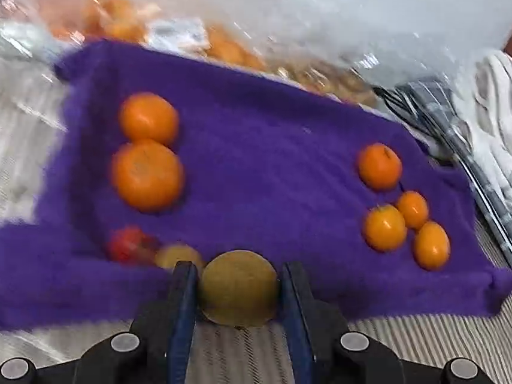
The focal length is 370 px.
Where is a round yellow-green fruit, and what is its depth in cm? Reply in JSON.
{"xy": [238, 284], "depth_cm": 11.1}
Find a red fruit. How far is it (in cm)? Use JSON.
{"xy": [129, 244], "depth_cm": 17.1}
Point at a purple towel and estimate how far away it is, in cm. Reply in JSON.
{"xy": [274, 147], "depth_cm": 31.0}
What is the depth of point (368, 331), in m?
0.21
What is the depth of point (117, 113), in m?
0.25
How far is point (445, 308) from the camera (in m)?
0.25
